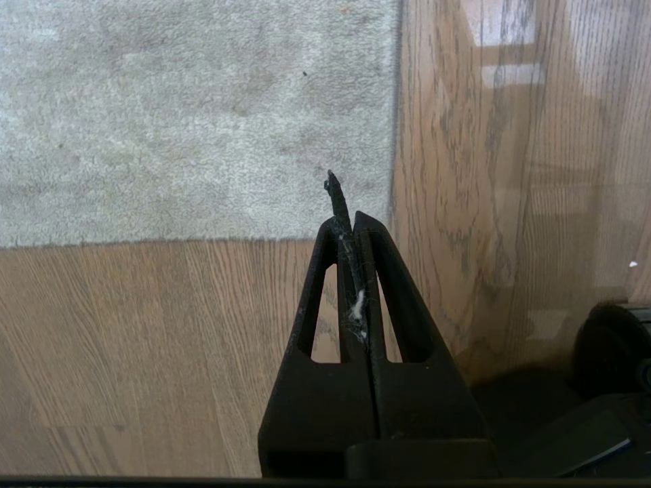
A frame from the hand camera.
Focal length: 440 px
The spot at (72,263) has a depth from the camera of 20 inches.
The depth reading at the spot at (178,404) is 23 inches.
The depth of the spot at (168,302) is 21 inches.
